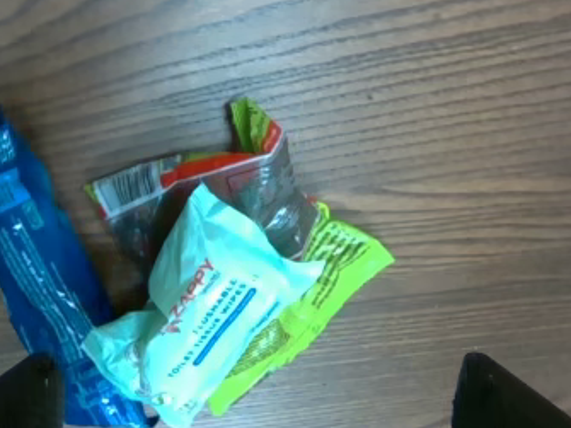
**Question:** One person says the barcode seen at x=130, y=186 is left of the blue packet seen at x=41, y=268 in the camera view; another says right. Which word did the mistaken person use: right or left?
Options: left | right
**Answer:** left

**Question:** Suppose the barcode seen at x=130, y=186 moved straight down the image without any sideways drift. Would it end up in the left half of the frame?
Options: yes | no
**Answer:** yes

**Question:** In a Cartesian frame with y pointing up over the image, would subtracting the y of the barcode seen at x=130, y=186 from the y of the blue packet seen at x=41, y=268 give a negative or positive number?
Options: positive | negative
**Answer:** negative

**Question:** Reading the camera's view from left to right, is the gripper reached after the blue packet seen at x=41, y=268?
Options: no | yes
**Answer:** yes

